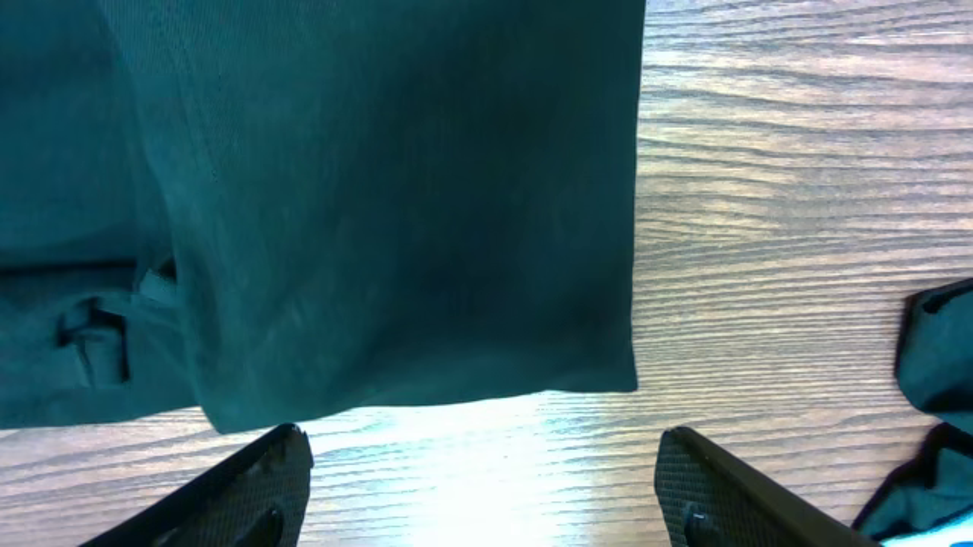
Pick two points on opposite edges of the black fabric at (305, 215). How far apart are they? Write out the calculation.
Actual span ≈ 21.8 cm
Edges: (82, 215), (631, 215)
Apparent span = 631 - 82 = 549 px
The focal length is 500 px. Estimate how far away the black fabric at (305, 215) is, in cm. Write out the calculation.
Depth = focal length * actual span / apparent span = 500 * 21.8 / 549 = 19.9 cm
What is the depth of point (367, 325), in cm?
20.5
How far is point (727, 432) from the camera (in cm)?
24.2
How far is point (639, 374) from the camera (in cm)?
22.8
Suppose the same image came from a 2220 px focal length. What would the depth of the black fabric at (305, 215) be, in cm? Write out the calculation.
Depth = focal length * actual span / apparent span = 2220 * 21.8 / 549 = 88.2 cm
